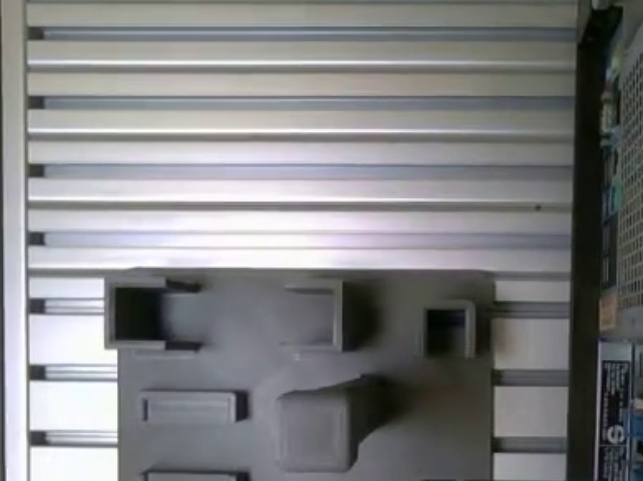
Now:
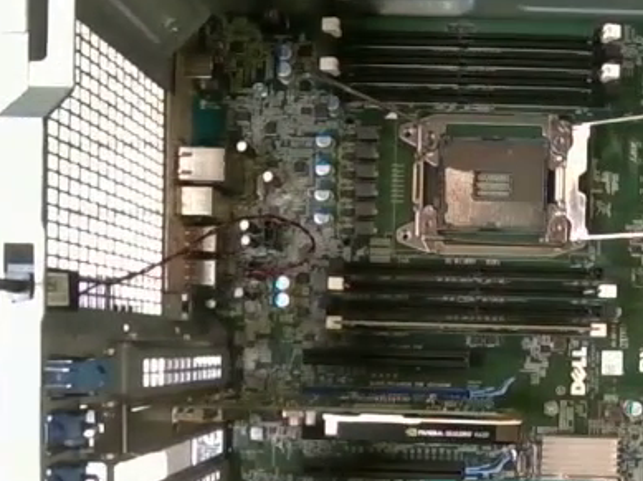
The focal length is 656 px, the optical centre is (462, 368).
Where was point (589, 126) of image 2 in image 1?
out of view
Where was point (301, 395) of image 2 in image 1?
out of view
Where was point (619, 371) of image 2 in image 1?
out of view
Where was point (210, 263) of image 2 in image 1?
hidden
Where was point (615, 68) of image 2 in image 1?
out of view
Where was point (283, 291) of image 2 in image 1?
out of view
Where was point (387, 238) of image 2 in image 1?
out of view
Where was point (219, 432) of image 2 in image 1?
hidden
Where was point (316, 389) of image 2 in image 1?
out of view
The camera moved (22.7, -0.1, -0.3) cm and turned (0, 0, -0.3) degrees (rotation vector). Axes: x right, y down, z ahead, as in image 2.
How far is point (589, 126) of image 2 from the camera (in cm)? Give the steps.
Same point in image 1: out of view, so can't triangulate
Estimated depth ≈ 34.5 cm
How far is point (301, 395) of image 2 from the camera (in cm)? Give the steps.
Same point in image 1: out of view, so can't triangulate
Estimated depth ≈ 36.2 cm
